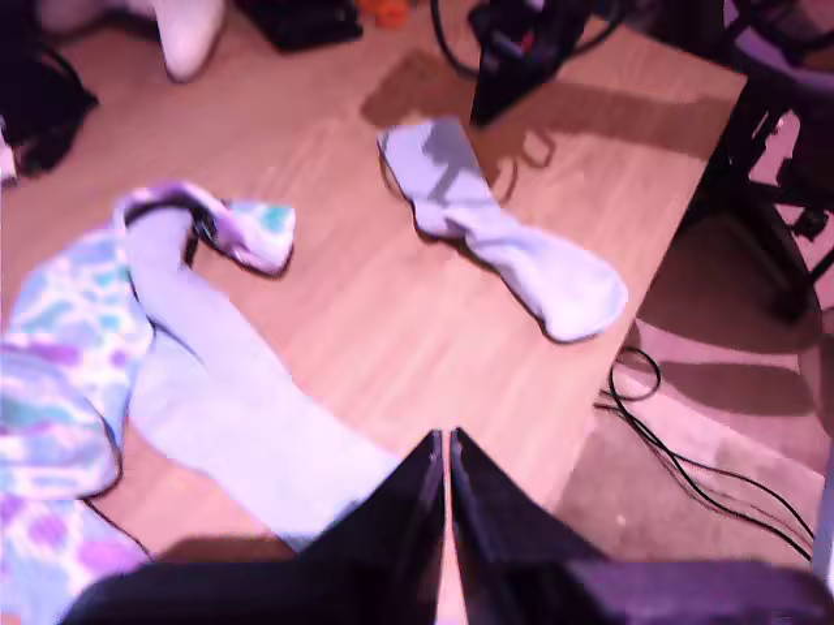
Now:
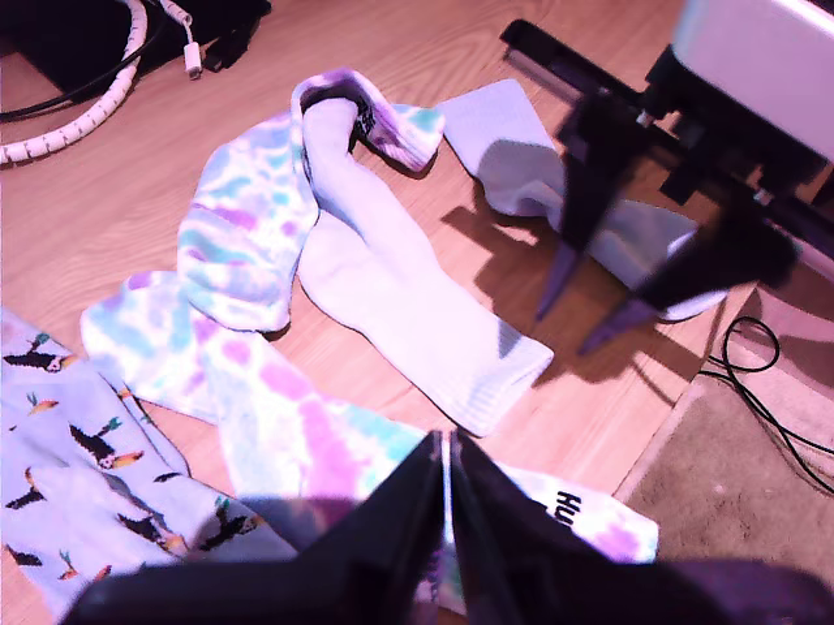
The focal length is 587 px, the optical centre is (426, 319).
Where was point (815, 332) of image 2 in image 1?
[689, 356]
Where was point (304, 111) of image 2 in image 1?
[128, 225]
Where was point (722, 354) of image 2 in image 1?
[610, 386]
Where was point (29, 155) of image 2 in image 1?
out of view
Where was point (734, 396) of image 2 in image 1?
[625, 426]
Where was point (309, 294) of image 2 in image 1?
[144, 436]
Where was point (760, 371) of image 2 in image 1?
[645, 399]
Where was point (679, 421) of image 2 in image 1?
[577, 457]
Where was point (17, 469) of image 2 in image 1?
out of view
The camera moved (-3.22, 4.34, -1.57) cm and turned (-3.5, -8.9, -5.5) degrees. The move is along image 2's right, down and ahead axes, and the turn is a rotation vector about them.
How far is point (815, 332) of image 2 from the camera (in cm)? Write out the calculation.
Same point in image 1: (689, 356)
Lens distortion: small
Corrected for the turn = (689, 356) rotated by (3.5, 8.9, 5.5) degrees = (803, 353)
Parallax in y = 353 - 332 = 21 px
Pixels from centre = 353 - 319 = 34 px
Depth = (focal length * move down - pixels from centre * move ahead) / parallax = (587 * 4.34 - 34 * (-1.57)) / 21 = (2547.58 - (-53.38)) / 21 = 2600.96 / 21 = 123.9 cm
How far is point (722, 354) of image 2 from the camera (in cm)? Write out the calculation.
Same point in image 1: (610, 386)
Lens distortion: small
Corrected for the turn = (610, 386) rotated by (3.5, 8.9, 5.5) degrees = (708, 376)
Parallax in y = 376 - 354 = 22 px
Pixels from centre = 376 - 319 = 57 px
Depth = (focal length * move down - pixels from centre * move ahead) / parallax = (587 * 4.34 - 57 * (-1.57)) / 22 = (2547.58 - (-89.49)) / 22 = 2637.07 / 22 = 119.9 cm
